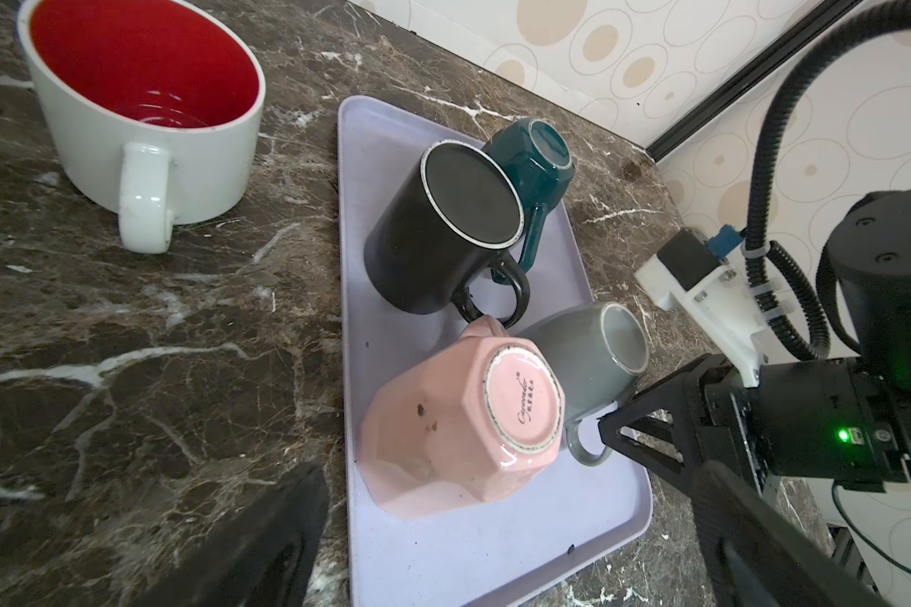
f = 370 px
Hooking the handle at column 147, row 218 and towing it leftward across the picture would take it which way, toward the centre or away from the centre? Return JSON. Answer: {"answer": "away from the centre"}
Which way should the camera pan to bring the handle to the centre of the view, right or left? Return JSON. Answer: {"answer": "left"}
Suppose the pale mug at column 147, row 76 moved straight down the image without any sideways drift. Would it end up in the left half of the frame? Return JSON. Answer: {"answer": "yes"}
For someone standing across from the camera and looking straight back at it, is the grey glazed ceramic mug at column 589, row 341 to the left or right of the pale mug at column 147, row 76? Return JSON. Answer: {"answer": "left"}
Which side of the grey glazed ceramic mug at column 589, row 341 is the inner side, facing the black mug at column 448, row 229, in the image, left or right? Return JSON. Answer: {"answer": "left"}
